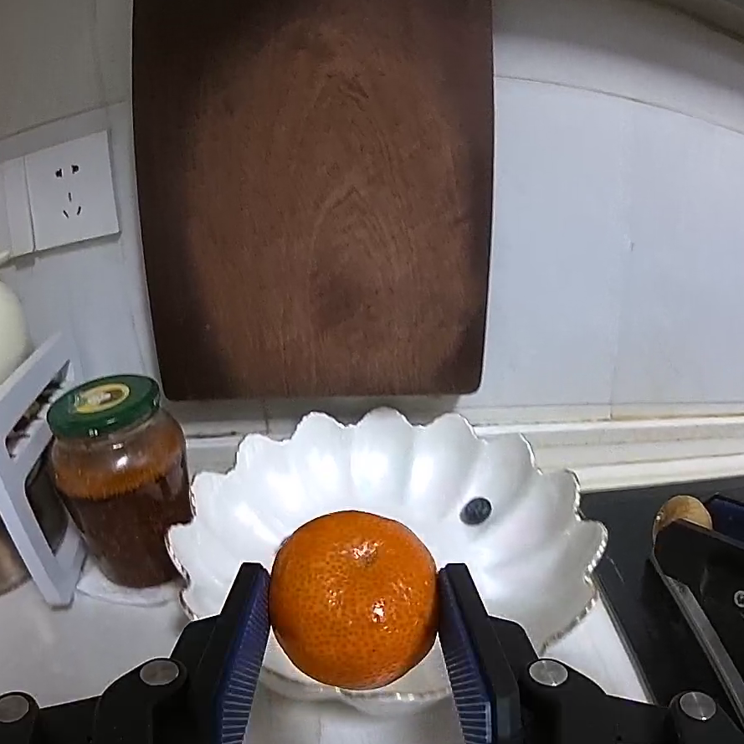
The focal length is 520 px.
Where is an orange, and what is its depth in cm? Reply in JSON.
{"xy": [355, 601], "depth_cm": 10.7}
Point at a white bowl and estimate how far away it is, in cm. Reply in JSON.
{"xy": [535, 479], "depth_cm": 38.2}
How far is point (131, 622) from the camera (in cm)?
33.7
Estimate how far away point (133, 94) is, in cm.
29.3
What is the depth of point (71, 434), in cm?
29.3
